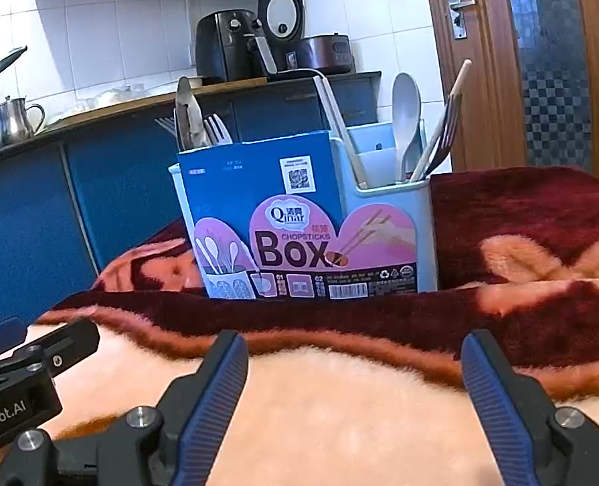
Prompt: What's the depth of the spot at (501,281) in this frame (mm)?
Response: 285 millimetres

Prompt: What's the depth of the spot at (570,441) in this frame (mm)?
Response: 61 millimetres

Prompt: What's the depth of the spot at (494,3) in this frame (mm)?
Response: 1127 millimetres

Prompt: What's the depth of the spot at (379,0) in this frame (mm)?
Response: 1393 millimetres

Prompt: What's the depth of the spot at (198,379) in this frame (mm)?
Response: 95 millimetres

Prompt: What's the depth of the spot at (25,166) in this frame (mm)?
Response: 621 millimetres

